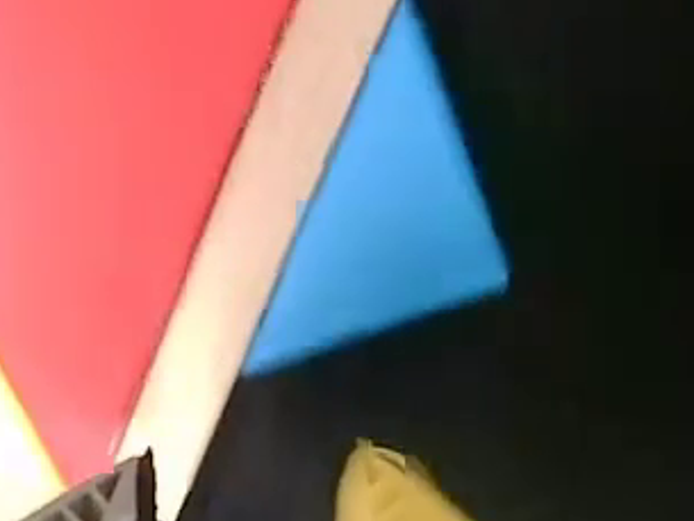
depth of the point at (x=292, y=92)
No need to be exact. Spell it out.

twelve centimetres

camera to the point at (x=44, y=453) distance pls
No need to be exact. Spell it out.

fourteen centimetres

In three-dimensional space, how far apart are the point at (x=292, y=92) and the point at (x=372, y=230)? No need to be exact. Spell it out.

two centimetres

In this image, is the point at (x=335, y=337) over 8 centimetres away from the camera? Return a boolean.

true

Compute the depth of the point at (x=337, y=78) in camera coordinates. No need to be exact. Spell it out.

twelve centimetres

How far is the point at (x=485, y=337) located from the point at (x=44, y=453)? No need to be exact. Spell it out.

six centimetres

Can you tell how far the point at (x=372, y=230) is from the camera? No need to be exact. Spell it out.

thirteen centimetres

